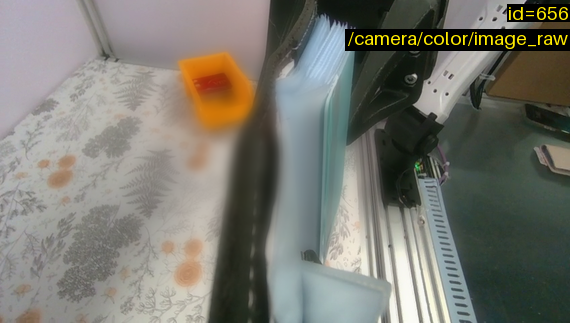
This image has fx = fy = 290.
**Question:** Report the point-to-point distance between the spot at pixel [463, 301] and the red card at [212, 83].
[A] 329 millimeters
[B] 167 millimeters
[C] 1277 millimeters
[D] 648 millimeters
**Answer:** [D] 648 millimeters

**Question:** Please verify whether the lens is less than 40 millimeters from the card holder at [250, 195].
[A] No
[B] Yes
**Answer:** [A] No

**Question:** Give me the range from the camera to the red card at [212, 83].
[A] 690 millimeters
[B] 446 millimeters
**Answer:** [A] 690 millimeters

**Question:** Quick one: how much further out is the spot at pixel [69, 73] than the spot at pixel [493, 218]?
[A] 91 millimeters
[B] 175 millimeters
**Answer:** [B] 175 millimeters

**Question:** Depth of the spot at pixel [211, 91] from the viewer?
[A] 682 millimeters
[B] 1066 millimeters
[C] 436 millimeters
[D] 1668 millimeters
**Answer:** [A] 682 millimeters

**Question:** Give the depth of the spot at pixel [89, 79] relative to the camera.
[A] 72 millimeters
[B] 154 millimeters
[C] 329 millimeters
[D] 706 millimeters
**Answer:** [D] 706 millimeters

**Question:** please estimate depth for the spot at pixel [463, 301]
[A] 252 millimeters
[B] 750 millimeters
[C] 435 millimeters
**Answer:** [C] 435 millimeters

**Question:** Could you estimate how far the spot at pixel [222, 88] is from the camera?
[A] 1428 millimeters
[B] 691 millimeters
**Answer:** [B] 691 millimeters

